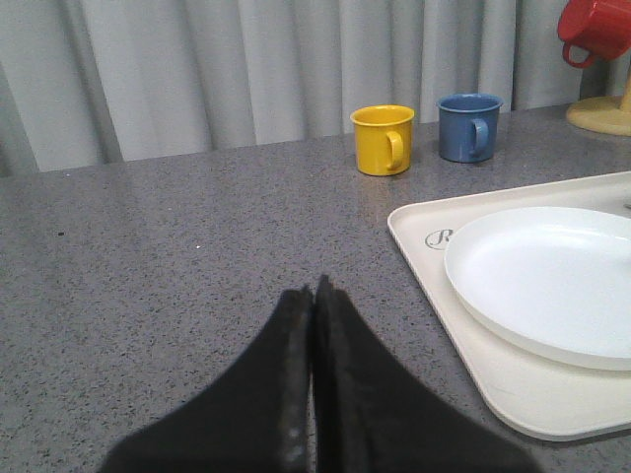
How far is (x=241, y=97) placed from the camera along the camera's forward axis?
0.727 meters

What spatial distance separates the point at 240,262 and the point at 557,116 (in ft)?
1.799

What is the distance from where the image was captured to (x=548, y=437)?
0.258 meters

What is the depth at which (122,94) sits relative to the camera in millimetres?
686

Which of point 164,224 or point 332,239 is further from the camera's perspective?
point 164,224

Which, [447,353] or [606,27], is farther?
[606,27]

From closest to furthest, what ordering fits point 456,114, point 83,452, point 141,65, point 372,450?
point 372,450 < point 83,452 < point 456,114 < point 141,65

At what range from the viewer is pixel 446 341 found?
33.8 centimetres

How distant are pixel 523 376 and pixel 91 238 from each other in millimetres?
436

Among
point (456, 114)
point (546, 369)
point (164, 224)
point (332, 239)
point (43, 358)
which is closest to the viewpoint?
point (546, 369)

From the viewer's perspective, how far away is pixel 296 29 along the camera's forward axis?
2.267ft

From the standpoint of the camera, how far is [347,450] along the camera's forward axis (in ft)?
0.221

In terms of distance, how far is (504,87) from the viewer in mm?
753

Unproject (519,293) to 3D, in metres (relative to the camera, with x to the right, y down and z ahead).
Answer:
(0.155, 0.060, 0.373)

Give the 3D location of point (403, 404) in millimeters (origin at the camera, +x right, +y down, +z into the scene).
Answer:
(13, 28, 71)

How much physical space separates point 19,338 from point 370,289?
0.922 ft

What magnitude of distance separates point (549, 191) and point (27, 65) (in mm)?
674

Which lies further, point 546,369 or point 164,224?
point 164,224

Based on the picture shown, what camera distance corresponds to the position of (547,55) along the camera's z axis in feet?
2.436

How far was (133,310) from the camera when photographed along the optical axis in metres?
0.401

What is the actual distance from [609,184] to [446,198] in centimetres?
16.7

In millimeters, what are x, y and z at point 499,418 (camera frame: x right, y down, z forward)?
(103, 114, 274)

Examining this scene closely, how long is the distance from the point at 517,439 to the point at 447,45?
23.30 inches
